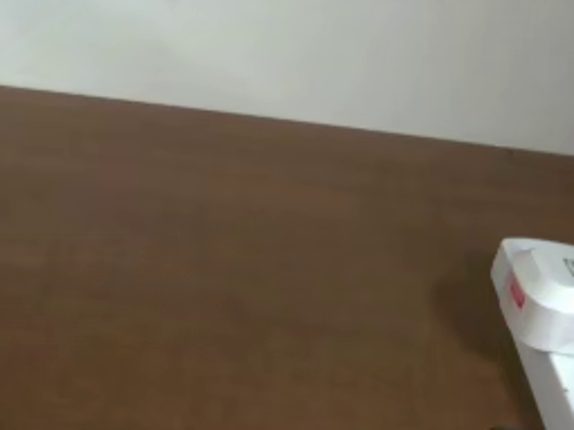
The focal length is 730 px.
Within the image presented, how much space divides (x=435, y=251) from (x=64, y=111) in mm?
309

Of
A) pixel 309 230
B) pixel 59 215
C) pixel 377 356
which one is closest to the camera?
pixel 377 356

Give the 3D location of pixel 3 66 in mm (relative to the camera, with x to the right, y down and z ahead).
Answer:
(-247, -130, 602)

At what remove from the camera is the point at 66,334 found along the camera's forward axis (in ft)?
1.168

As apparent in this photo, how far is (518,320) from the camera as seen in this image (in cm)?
38.2

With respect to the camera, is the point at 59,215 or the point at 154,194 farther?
the point at 154,194

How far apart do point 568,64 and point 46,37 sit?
0.413 meters

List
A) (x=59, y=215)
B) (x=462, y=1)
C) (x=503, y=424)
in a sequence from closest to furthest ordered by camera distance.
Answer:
1. (x=503, y=424)
2. (x=59, y=215)
3. (x=462, y=1)

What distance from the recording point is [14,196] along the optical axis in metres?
0.457

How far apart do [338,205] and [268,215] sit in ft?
0.176

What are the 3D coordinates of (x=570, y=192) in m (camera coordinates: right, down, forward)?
(0.200, -0.017, 0.586)

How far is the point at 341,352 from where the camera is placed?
1.259 feet

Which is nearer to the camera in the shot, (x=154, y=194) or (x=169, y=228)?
(x=169, y=228)

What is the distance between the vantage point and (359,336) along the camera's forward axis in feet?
1.303

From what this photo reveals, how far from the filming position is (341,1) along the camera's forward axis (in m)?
0.580

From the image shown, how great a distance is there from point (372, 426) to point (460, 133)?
0.350 metres

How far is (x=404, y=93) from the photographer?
24.38 inches

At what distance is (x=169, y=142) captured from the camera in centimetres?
56.0

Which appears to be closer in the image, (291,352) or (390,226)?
(291,352)

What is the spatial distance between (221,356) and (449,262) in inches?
6.84

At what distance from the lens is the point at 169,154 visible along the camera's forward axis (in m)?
0.545

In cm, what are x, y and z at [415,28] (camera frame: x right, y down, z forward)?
(9.5, -14.5, 59.2)

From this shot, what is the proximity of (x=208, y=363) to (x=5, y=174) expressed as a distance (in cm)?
22.2
